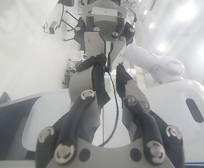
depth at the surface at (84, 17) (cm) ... 16
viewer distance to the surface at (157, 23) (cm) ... 460
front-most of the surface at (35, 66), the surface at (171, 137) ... surface at (171, 137)
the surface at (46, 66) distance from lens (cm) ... 232
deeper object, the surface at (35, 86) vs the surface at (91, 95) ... surface at (35, 86)
